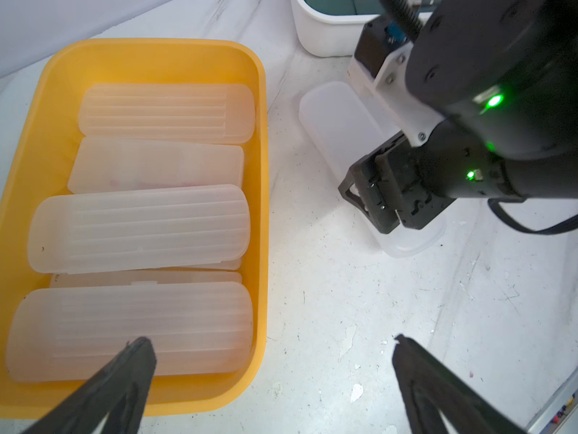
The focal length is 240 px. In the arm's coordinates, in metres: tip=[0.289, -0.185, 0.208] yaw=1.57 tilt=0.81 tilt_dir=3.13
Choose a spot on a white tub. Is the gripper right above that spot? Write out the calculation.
White tub: pixel (328, 37)
Going straight down, the gripper lands at: (275, 322)
Offset right in the image ≈ 0.070 m
Offset up in the image ≈ 0.341 m
Image right, in the arm's axes = (cos(yaw), sin(yaw)) = (cos(1.57), sin(1.57)) = (0.001, 1.000)
Image up, in the arm's axes = (-sin(yaw), cos(yaw)) = (-1.000, 0.001)
Move = offset right × image right + offset up × image up = 0.070 × (0.001, 1.000) + 0.341 × (-1.000, 0.001) = (-0.341, 0.070) m
New position = tip + move = (0.289, -0.185) + (-0.341, 0.070) = (-0.052, -0.115) m
Distance to move = √((-0.341)² + 0.070²) = 0.348 m
Lined up (within 0.02 m)? 0.348 ≥ 0.02, so no
